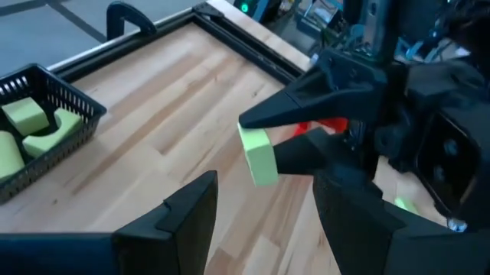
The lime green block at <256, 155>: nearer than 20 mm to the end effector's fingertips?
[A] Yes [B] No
[B] No
